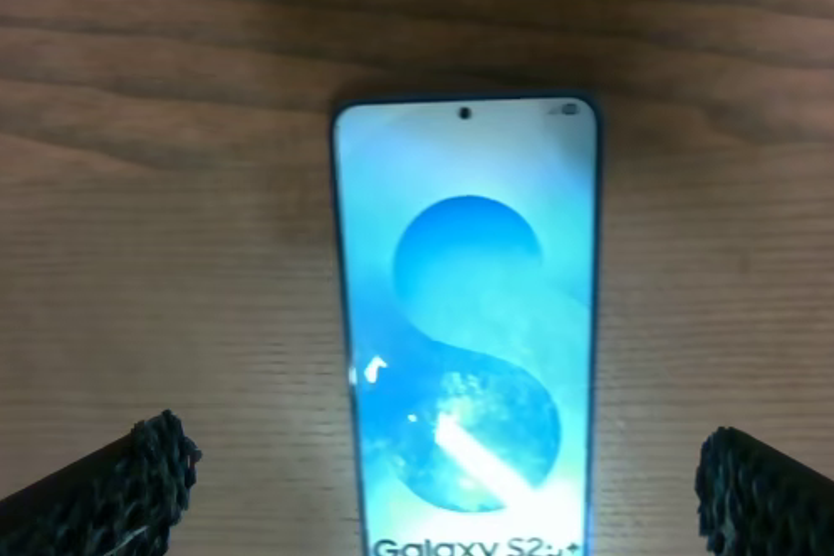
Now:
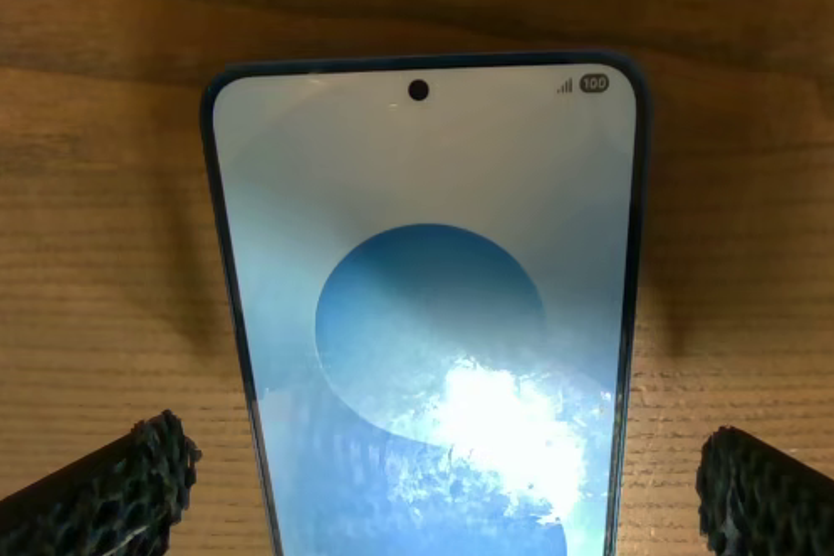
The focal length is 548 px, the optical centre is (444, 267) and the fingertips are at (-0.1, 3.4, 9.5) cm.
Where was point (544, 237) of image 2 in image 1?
[540, 205]
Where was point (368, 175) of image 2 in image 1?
[432, 165]
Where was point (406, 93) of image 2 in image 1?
[457, 115]
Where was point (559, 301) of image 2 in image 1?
[550, 248]
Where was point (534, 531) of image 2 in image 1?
[540, 414]
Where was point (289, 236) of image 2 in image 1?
[381, 205]
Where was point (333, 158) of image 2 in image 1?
[411, 155]
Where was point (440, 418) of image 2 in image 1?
[474, 329]
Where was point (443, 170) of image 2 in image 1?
[479, 162]
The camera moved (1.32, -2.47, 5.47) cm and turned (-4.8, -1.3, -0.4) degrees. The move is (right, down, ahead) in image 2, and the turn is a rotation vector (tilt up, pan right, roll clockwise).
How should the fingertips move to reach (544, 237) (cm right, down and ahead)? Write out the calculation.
Match in image 1: (540, 205)
Lens distortion: small
With the camera's turn undone = (540, 205) rotated by (4.8, 1.3, 0.4) degrees = (555, 158)
Parallax in y = 158 - 237 = -79 px
Pixels from centre = 158 - 267 = -109 px
Depth = (focal length × move down - pixels from centre × move ahead) / parallax = (548 × (-2.47) - (-109) × 5.47) / (-79) = (-1353.56 - (-596.23)) / (-79) = -757.33 / (-79) = 9.6 cm
Right of the camera = (x - centre x) × depth / focal length = (544 - 444) × 9.6 / 548 = 1.8 cm
Down from the camera = (y - centre y) × depth / focal length = (237 - 267) × 9.6 / 548 = -0.5 cm
From the fingertips = (right, down, depth) - fingertips = (1.8, -0.5, 9.6) - (-0.1, 3.4, 9.5) = (1.9, -3.9, 0.1) cm
Would closing now pinch that exact spot? no
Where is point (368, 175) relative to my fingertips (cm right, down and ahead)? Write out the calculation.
Match in image 1: (432, 165)
Lens distortion: small
With the camera's turn undone = (432, 165) rotated by (4.8, 1.3, 0.4) degrees = (445, 117)
Parallax in x = 445 - 368 = 77 px
Pixels from centre = 445 - 444 = 1 px
Depth = (focal length × move right - pixels from centre × move ahead) / parallax = (548 × 1.32 - 1 × 5.47) / 77 = (723.36 - 5.47) / 77 = 717.89 / 77 = 9.3 cm
Right of the camera = (x - centre x) × depth / focal length = (368 - 444) × 9.3 / 548 = -1.3 cm
Down from the camera = (y - centre y) × depth / focal length = (175 - 267) × 9.3 / 548 = -1.6 cm
From the fingertips = (right, down, depth) - fingertips = (-1.3, -1.6, 9.3) - (-0.1, 3.4, 9.5) = (-1.2, -5.0, -0.2) cm
Would closing now pinch that exact spot? no
